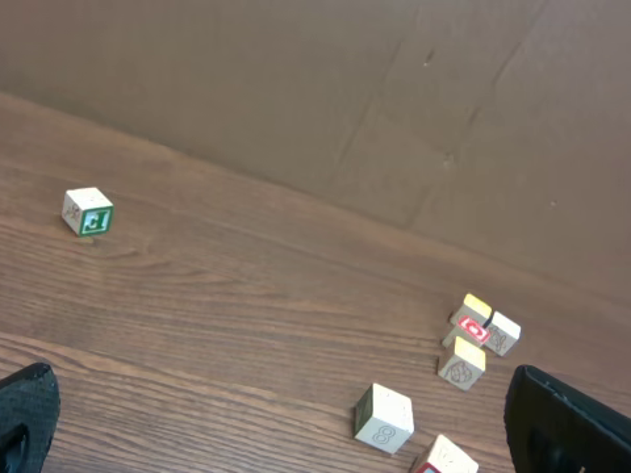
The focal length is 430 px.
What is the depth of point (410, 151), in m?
0.613
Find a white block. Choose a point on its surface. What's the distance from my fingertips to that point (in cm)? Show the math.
Where the fingertips would meet: at (271, 388), depth ≈ 9.5 cm
White block: at (383, 419), depth ≈ 28.6 cm
Ahead = object depth - fingertip depth = 28.6 - 9.5 = 19.1 cm
Right of the fingertips ≈ 7.3 cm
Down from the fingertips ≈ 8.9 cm
Total distance = sqrt(ahead^2 + right^2 + down^2) = sqrt(19.1^2 + 7.3^2 + 8.9^2) = 22.3 cm
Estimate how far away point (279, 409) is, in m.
0.300
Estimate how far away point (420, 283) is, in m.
0.538
